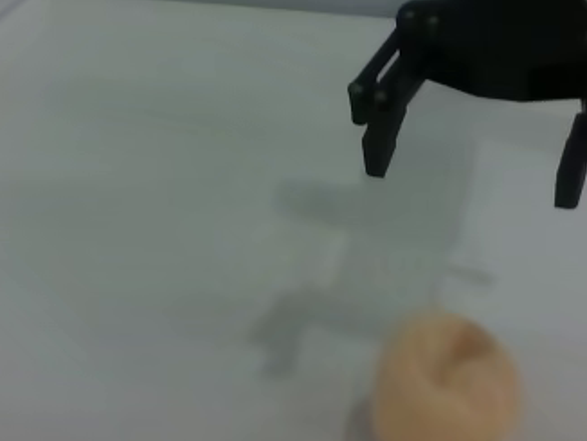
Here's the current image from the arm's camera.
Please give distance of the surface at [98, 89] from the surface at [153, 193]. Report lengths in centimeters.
~16.5 centimeters
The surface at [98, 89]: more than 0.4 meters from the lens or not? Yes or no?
yes
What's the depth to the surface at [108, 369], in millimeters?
~479 millimeters
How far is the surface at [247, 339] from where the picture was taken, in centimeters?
~50.6 centimeters
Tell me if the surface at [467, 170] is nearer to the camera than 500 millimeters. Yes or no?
no
